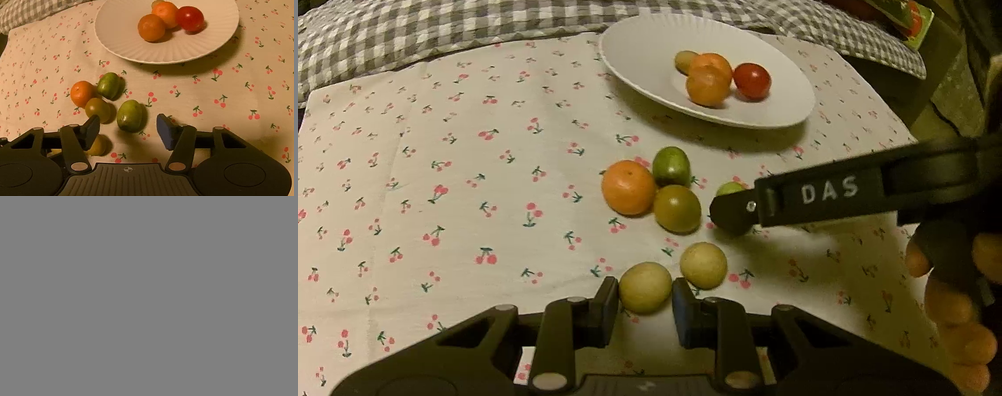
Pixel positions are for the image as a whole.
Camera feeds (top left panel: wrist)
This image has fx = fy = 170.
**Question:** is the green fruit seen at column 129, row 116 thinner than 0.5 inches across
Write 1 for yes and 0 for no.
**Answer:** 0

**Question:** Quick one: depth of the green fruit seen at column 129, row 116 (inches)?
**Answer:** Approximately 6.6 inches

